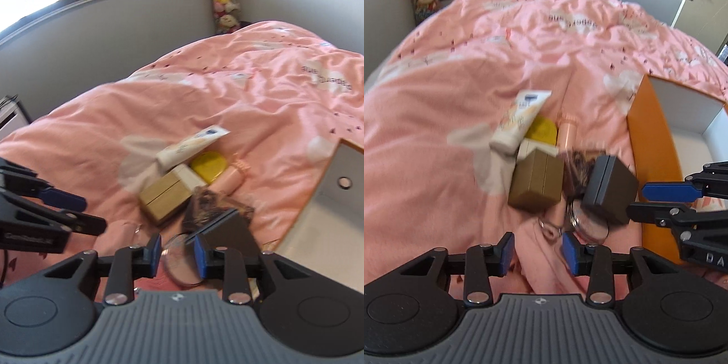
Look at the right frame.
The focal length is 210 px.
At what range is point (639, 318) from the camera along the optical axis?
47 mm

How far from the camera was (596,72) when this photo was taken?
1.291 feet

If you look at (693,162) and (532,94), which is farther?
(693,162)

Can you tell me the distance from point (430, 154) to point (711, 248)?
0.760ft

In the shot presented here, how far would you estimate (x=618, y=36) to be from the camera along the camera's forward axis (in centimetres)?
54.5

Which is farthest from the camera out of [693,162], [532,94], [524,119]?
[693,162]

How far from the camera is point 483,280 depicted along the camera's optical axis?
0.07m

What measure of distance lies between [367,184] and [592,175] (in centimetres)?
25.9

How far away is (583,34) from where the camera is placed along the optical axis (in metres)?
0.53

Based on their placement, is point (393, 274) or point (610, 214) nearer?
point (393, 274)

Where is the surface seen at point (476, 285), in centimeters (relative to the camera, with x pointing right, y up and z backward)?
(-2.5, -3.7, -6.5)

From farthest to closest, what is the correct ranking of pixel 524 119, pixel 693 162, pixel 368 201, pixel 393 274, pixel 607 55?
pixel 607 55, pixel 693 162, pixel 524 119, pixel 368 201, pixel 393 274

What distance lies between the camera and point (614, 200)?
0.26m

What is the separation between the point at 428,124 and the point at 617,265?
0.800 feet

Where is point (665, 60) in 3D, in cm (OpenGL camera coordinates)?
(42.6, 42.9, -55.9)

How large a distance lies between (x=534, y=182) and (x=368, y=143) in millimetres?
189

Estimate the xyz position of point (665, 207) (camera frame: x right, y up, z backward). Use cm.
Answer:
(8.9, -1.9, -13.6)

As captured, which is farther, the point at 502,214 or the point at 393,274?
the point at 502,214

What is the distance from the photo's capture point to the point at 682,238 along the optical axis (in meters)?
0.10

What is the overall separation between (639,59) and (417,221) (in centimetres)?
63.0

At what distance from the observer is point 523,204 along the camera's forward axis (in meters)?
0.26

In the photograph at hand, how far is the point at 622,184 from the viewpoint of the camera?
270 millimetres

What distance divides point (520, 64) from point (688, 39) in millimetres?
1191
